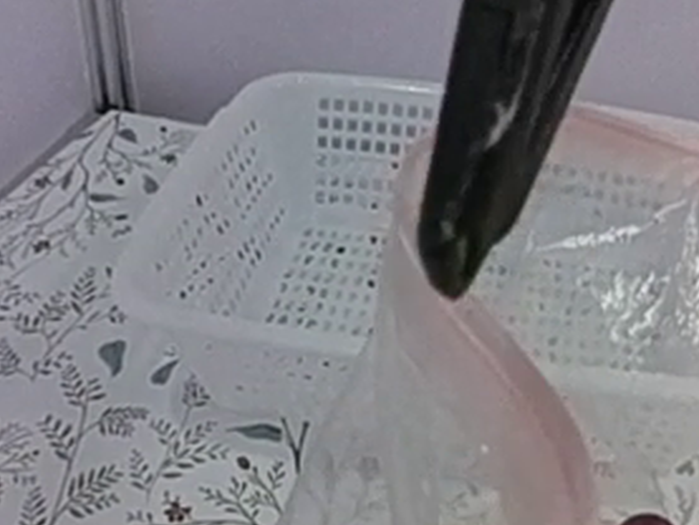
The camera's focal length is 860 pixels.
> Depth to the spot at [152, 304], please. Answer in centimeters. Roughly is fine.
41
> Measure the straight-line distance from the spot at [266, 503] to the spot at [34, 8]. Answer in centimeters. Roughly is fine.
49
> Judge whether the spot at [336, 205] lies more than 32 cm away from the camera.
Yes
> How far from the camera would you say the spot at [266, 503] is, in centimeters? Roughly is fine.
44
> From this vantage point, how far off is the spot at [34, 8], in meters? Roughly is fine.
0.70
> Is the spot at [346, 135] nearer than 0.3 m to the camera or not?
No
